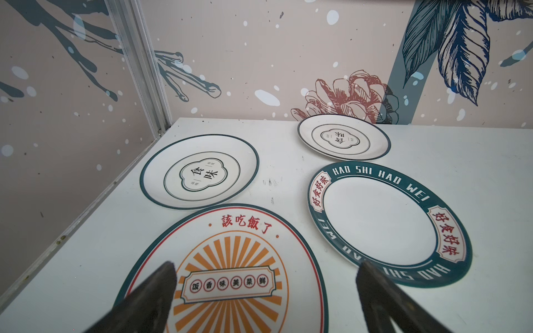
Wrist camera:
Operator: Estimate how much forward motion is left before the fingertips come level with the orange-sunburst plate at pixel x=230, y=254. [m]
Robot: 0.078 m.
Operator: Say the depth of the dark-rimmed plate at pixel x=386, y=225. [m]
Robot: 0.236 m.
Operator: how far left-right is the dark-rimmed plate at pixel x=386, y=225 relative to the hand
[m]
Robot: 0.153 m to the right.
Operator: So if I just push forward from here, do I pass within 0.039 m of the orange-sunburst plate at pixel x=230, y=254? Yes or no?
Robot: No.
